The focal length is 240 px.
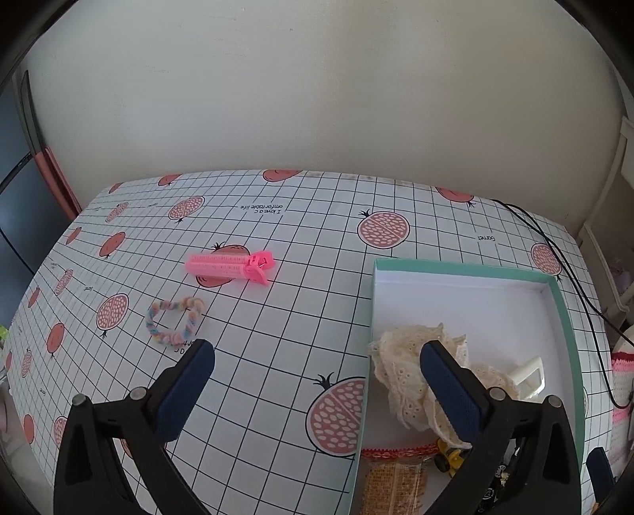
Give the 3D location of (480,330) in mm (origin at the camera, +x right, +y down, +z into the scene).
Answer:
(157, 55, 190)

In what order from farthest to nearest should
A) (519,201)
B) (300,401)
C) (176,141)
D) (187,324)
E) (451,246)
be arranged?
(176,141) → (519,201) → (451,246) → (187,324) → (300,401)

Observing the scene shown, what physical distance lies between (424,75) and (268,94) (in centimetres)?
26.3

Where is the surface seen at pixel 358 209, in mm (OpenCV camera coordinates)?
(57, -84, 314)

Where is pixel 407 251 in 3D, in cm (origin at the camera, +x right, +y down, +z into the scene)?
(10.4, -2.4, 26.2)

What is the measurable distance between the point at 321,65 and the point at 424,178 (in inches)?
10.45

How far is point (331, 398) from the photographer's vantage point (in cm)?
17.6

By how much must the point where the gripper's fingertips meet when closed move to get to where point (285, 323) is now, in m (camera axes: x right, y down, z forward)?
(-0.028, 0.013, 0.091)

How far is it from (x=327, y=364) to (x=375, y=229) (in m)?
0.173

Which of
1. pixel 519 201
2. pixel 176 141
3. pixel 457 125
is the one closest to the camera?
pixel 457 125

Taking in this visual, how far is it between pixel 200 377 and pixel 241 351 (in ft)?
0.414

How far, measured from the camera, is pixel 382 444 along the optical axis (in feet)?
0.480

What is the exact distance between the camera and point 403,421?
0.125 meters

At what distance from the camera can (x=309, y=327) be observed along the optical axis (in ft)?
0.715

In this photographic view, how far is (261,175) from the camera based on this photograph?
39.6 centimetres

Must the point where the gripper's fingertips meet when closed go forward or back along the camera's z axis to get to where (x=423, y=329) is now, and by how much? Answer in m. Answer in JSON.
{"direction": "forward", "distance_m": 0.042}

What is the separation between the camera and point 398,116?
0.316 m

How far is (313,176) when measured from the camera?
0.377 metres

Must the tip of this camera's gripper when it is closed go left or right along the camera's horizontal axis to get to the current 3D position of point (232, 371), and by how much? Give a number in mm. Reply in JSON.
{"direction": "left", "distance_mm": 74}

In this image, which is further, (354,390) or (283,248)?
(283,248)

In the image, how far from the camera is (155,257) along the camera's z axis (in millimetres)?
299

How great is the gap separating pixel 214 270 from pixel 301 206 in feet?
0.493

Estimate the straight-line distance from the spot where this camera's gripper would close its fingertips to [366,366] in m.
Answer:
0.085

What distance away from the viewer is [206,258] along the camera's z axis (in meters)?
0.254

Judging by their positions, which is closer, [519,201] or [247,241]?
[247,241]

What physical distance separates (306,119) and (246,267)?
11.65 inches

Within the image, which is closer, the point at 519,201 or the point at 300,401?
the point at 300,401
